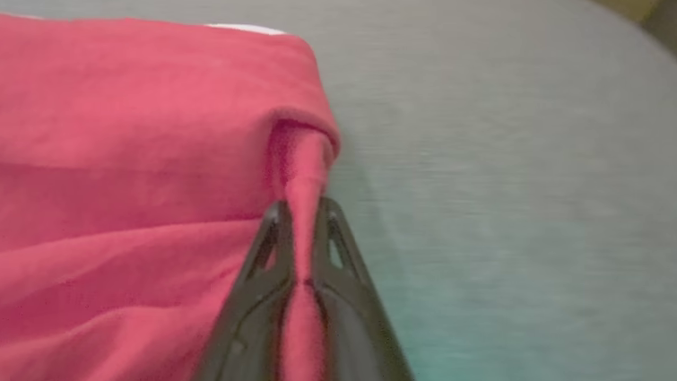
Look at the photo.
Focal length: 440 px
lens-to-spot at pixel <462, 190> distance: 17 centimeters
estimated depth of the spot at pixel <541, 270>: 16 centimeters
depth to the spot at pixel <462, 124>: 20 centimeters
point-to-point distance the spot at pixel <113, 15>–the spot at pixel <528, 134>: 20 centimeters
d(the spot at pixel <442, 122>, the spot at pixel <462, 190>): 4 centimeters
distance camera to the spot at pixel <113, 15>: 20 centimeters
